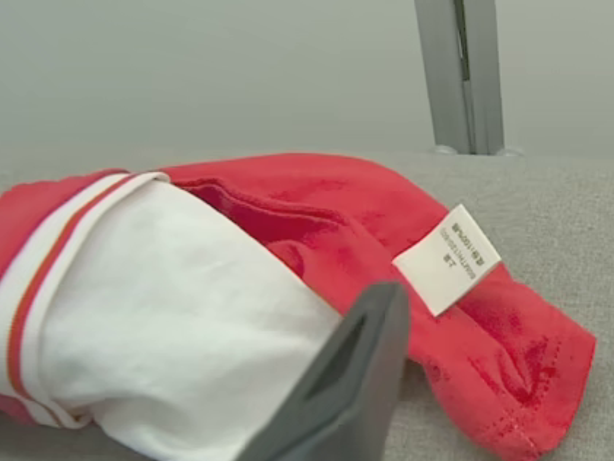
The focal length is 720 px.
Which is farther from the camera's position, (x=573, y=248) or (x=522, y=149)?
(x=522, y=149)

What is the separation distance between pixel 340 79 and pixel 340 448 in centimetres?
72.4

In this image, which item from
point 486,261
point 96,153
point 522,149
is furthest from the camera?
point 522,149

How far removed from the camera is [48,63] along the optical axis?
921 mm

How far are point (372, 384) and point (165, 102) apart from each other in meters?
0.827

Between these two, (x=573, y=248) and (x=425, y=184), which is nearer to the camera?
(x=573, y=248)

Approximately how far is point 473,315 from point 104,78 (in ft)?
2.407

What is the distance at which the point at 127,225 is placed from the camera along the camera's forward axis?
27.5 centimetres

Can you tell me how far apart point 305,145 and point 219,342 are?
0.602 meters

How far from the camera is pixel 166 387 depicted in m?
0.244

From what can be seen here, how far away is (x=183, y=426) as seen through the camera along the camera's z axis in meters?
0.248

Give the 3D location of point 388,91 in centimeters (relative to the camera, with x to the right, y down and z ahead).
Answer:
(8.5, -14.6, 76.8)

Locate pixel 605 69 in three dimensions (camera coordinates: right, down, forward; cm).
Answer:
(28.6, -16.1, 66.3)

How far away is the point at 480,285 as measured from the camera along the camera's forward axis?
0.826ft

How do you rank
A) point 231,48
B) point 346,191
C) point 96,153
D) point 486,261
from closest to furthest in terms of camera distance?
point 486,261 → point 346,191 → point 96,153 → point 231,48

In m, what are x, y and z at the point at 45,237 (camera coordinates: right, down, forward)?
(-0.080, 0.002, 0.262)

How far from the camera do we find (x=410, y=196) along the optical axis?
0.300 meters

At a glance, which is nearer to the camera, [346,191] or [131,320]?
[131,320]

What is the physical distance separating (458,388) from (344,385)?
0.464 feet

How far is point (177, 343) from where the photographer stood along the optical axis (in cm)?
25.2

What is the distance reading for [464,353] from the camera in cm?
22.9

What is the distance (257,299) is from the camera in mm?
266
